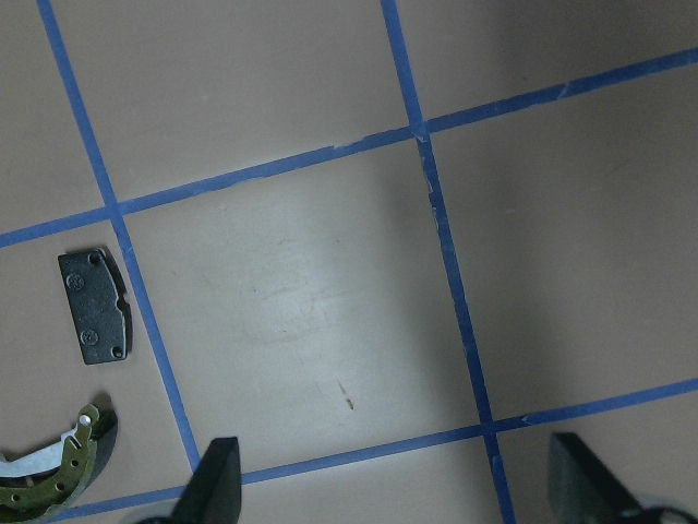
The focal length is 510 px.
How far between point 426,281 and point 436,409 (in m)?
0.105

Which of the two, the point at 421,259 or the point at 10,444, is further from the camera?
the point at 10,444

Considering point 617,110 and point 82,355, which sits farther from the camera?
point 82,355

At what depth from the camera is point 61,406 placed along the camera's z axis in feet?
1.381

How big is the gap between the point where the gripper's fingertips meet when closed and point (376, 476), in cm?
28.2

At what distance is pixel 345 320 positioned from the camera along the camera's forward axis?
1.296ft

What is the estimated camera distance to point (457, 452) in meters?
0.409

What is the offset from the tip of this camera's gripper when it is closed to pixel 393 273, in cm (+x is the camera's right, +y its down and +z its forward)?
(1.9, -5.0, 22.7)

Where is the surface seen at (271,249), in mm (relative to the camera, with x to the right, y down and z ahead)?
(-62, -11, 389)

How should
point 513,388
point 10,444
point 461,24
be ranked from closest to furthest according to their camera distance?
1. point 461,24
2. point 513,388
3. point 10,444

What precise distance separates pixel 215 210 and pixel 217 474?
0.942 ft

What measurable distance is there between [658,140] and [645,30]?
0.249 ft

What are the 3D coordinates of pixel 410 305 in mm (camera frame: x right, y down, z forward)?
(45, 32, 390)

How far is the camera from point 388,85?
36.3 cm

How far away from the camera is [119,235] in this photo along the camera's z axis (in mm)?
393

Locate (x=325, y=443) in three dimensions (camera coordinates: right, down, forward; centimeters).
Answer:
(-2.2, 14.7, 41.4)

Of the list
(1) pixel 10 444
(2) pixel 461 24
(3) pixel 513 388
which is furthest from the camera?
(1) pixel 10 444

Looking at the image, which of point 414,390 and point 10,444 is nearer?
point 414,390

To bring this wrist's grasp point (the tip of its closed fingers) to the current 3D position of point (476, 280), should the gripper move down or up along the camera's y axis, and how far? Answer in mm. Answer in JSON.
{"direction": "up", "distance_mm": 45}

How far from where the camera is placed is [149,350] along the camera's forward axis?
1.339 ft

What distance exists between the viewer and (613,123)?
359 millimetres

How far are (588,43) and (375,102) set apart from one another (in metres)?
0.153

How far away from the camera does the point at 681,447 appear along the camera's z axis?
398 millimetres

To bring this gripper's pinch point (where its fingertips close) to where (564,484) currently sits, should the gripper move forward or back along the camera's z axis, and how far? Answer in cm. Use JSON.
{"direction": "back", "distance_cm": 2.6}

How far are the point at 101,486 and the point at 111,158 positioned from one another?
0.907 ft

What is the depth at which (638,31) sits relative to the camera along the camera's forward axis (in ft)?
1.141

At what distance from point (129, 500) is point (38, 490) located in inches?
2.79
